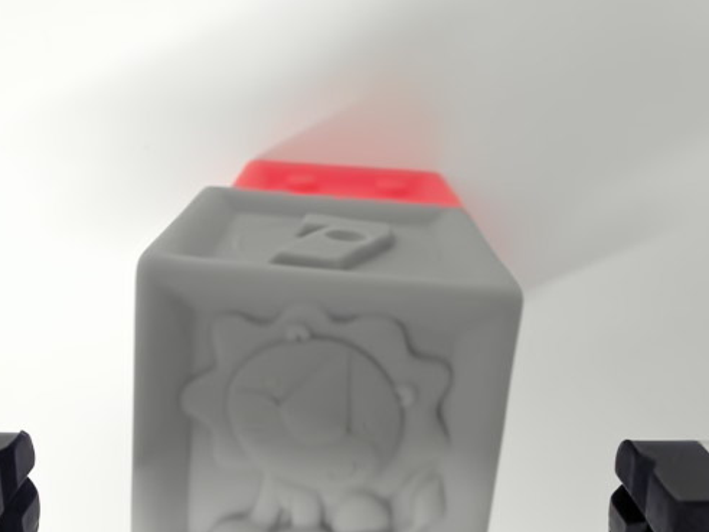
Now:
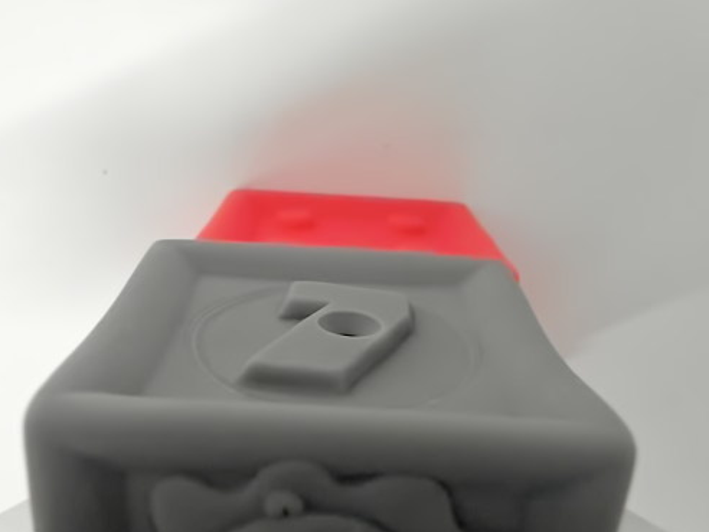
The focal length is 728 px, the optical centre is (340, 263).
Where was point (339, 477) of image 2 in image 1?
[333, 318]
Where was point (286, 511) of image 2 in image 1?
[299, 337]
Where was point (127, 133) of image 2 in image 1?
[166, 114]
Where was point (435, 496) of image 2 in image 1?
[398, 332]
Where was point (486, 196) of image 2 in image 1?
[456, 166]
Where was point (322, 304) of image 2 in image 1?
[326, 225]
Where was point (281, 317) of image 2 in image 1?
[297, 235]
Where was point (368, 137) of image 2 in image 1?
[360, 117]
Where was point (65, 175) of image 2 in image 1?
[115, 148]
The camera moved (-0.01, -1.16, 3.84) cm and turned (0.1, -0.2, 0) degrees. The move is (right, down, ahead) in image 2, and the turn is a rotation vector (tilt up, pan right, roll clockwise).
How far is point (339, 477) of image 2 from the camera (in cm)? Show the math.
Match in image 1: (333, 318)
Lens distortion: small
Corrected for the turn = (333, 318) rotated by (-0.1, 0.2, 0) degrees = (336, 319)
Disparity in y = 319 − 477 = -158 px
Pixels from centre = 319 − 263 = 56 px
Depth = (focal length × move down − pixels from centre × move ahead) / disparity = (728 × (-1.16) − 56 × 3.84) / (-158) = (-844.48 − 215.04) / (-158) = -1059.52 / (-158) = 6.7 cm
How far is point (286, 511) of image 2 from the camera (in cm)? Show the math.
Match in image 1: (299, 337)
Lens distortion: small
Corrected for the turn = (299, 337) rotated by (-0.1, 0.2, 0) degrees = (302, 338)
Disparity in y = 338 − 511 = -173 px
Pixels from centre = 338 − 263 = 75 px
Depth = (focal length × move down − pixels from centre × move ahead) / disparity = (728 × (-1.16) − 75 × 3.84) / (-173) = (-844.48 − 288) / (-173) = -1132.48 / (-173) = 6.5 cm
